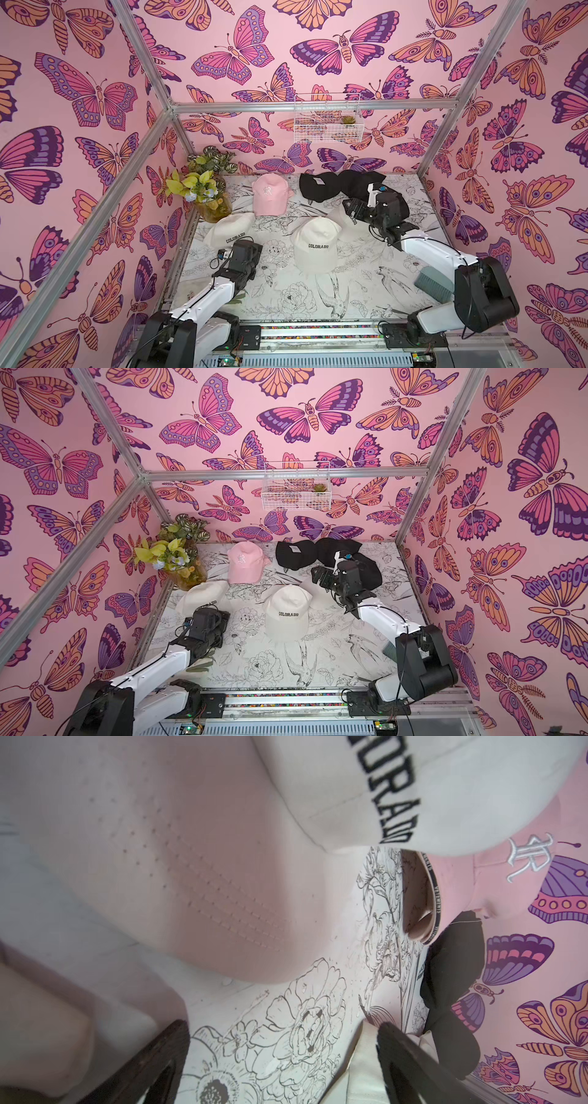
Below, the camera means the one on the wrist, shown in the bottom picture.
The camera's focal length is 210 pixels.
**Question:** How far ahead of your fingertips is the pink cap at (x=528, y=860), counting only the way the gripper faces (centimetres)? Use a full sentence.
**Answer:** Only counting the approach direction, the pink cap at (x=528, y=860) is forward of the fingertip plane by 14.7 cm.

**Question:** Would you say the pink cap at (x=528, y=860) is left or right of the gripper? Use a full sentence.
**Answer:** Relative to my fingers, the pink cap at (x=528, y=860) is on my right.

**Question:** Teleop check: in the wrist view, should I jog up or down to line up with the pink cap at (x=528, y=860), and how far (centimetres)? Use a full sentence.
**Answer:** Viewed through the wrist-mounted camera, the pink cap at (x=528, y=860) is displaced vertically from the gripper's boresight by 4.1 cm up.

